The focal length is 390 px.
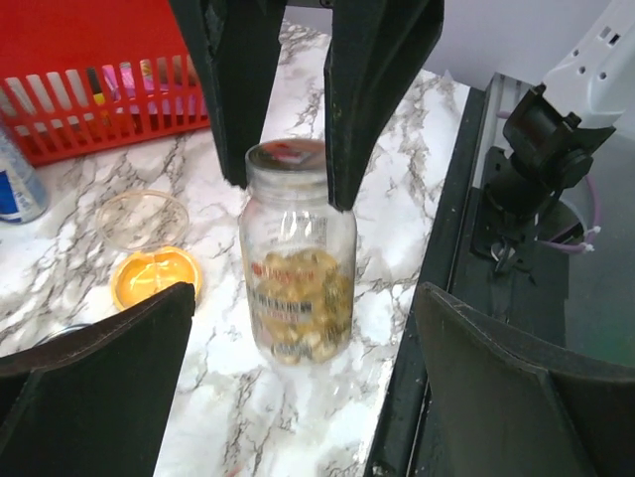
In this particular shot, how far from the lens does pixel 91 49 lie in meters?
0.33

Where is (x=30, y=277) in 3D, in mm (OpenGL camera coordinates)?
(-256, -30, -340)

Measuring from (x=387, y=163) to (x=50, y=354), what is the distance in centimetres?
46.1

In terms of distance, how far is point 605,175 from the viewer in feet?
1.83

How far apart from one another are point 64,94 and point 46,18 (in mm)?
72

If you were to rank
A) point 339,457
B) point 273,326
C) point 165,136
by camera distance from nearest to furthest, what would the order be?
1. point 273,326
2. point 339,457
3. point 165,136

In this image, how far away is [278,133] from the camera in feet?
1.64

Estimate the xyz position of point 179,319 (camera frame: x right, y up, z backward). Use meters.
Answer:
(-0.049, -0.026, -0.134)

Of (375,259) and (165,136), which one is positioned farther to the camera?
(165,136)

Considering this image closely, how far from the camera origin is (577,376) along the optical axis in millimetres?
61

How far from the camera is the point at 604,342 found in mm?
395

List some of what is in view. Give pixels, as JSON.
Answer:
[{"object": "clear pill jar", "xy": [299, 273]}, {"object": "clear round lid", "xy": [142, 218]}]

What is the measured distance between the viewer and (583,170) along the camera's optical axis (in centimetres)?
38.0

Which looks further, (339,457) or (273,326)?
(339,457)

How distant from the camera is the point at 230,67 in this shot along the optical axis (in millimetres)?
130

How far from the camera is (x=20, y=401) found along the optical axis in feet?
0.21

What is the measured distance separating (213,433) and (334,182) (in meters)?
0.25

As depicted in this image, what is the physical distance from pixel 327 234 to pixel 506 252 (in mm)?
358
